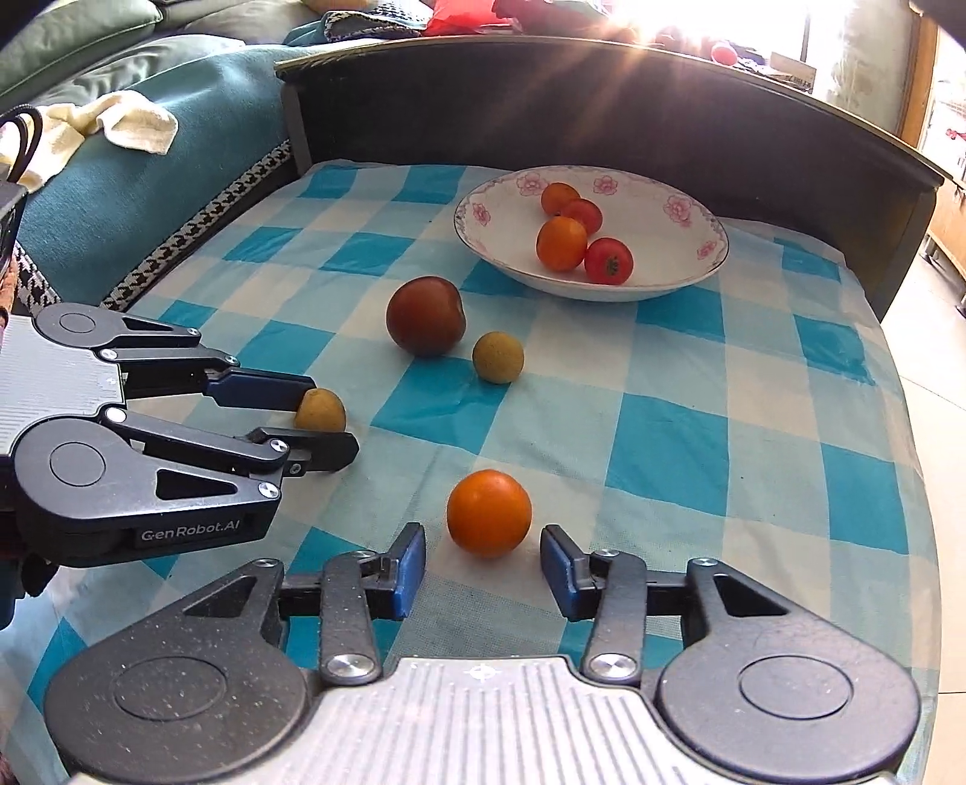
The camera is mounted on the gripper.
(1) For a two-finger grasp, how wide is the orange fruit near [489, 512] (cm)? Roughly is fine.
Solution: 3 cm
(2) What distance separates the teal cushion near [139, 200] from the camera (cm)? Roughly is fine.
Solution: 26 cm
